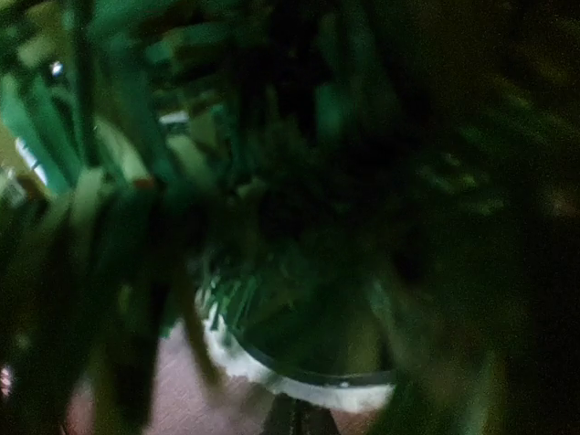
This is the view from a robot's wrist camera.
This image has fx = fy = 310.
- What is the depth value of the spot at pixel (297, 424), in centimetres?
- 6.3 cm
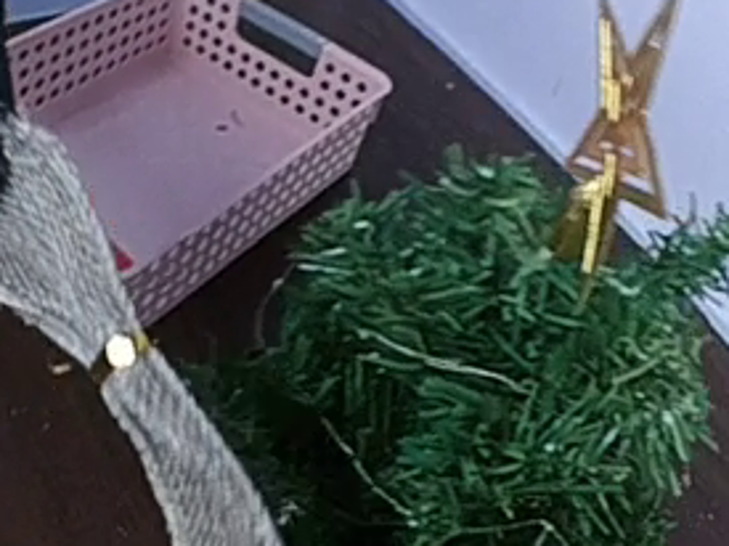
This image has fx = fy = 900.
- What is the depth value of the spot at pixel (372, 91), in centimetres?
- 64.8 cm
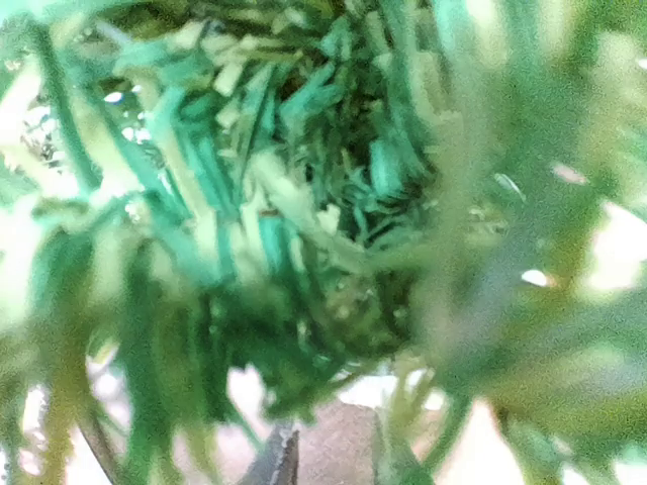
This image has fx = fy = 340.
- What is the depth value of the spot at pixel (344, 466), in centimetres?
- 13.0 cm
